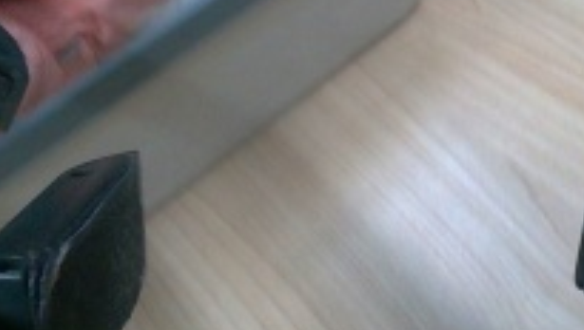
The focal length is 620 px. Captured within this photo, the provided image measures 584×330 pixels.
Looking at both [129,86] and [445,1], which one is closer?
[129,86]

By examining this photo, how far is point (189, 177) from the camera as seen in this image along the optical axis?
0.27 meters

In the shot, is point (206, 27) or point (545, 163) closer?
point (206, 27)

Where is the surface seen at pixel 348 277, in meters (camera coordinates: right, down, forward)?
(0.022, 0.043, 0.235)

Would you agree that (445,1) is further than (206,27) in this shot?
Yes

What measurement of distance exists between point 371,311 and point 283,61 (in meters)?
0.10

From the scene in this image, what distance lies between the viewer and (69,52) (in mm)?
227

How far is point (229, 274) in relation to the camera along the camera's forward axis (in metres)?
0.24

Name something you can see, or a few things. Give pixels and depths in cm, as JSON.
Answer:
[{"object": "tray", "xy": [269, 7], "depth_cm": 22.6}]

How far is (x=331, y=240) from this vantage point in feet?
0.80

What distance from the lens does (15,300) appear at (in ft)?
0.20

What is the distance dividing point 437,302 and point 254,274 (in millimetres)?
70

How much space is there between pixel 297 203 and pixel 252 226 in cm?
2.1

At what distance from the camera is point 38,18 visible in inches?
9.06

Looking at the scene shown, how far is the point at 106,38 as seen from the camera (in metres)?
0.24

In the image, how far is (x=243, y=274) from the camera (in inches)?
9.61

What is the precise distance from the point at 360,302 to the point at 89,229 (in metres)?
0.17

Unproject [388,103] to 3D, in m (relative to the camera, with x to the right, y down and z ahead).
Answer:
(0.043, -0.027, 0.274)
